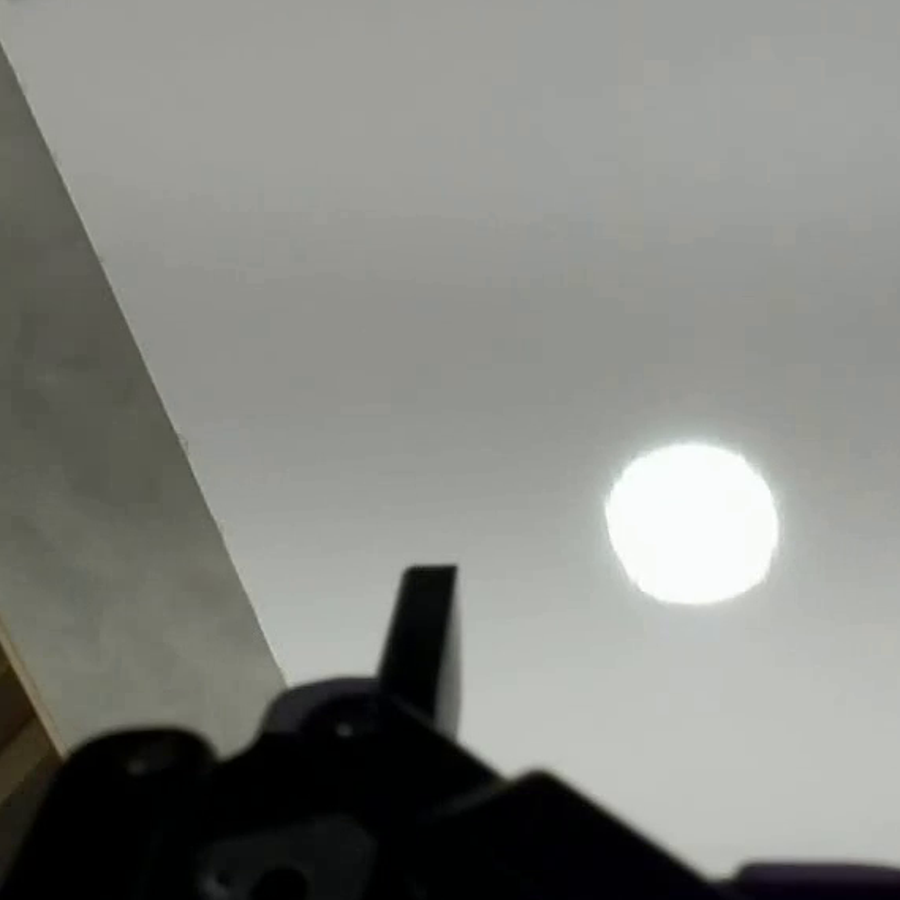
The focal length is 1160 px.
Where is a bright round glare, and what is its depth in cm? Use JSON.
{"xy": [690, 514], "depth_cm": 58.7}
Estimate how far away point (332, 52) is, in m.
0.49
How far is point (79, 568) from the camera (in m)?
0.66
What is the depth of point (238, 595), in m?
0.65
